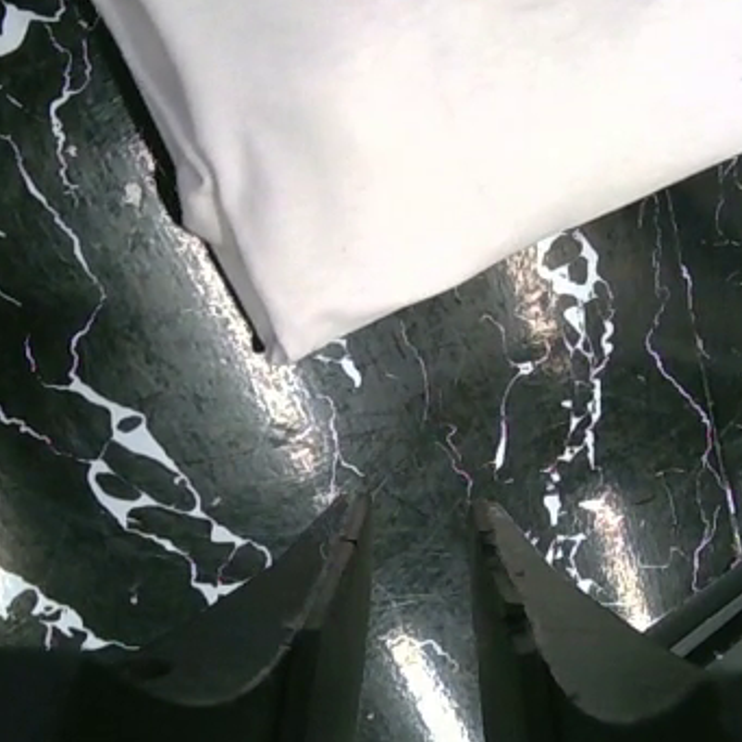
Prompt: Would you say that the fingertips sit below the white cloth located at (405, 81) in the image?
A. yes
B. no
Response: A.

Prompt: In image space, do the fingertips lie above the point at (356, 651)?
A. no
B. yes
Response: B.

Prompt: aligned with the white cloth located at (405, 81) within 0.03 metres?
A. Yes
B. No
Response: A.

